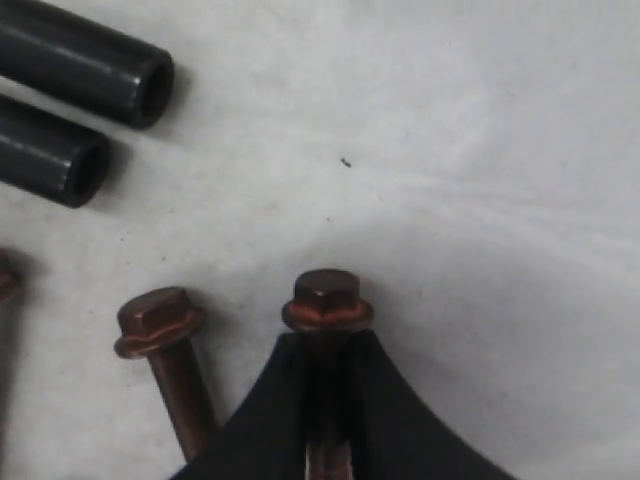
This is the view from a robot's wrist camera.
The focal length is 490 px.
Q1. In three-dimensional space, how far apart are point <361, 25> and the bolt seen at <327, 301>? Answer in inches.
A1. Close to 2.3 in.

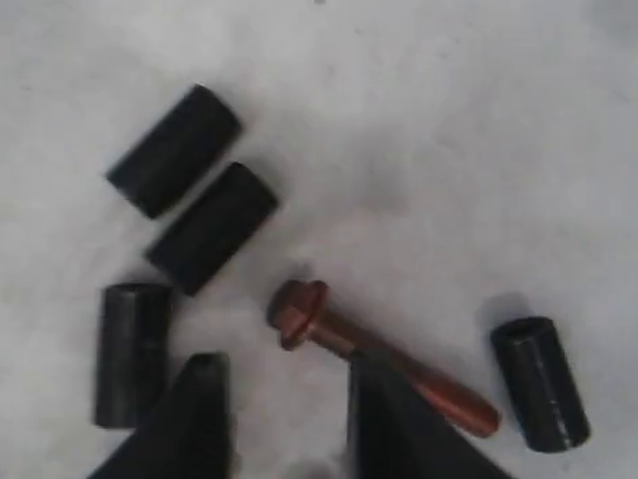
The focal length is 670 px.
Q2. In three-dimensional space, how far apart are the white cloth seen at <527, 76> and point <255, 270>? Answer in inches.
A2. Close to 3.8 in.

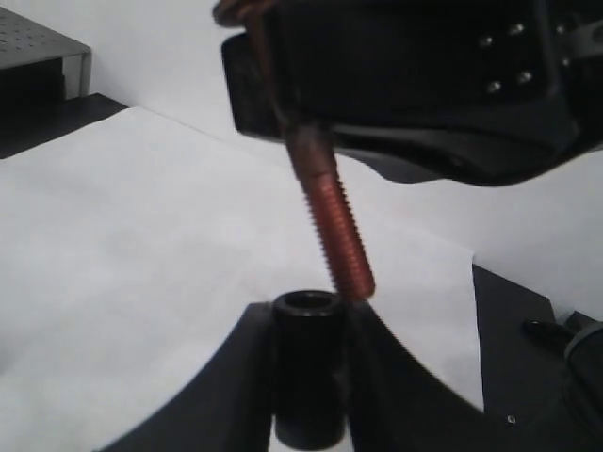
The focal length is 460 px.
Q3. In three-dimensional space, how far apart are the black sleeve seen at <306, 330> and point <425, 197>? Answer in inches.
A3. Close to 20.2 in.

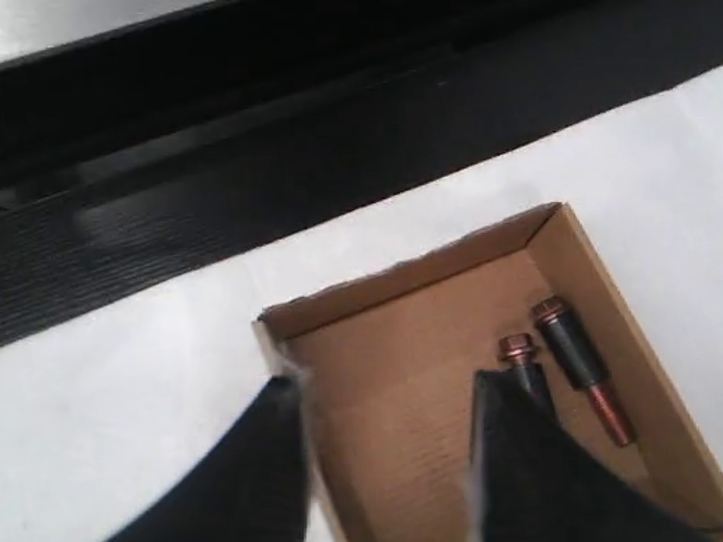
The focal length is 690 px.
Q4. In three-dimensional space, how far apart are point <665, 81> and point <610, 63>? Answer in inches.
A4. Close to 1.3 in.

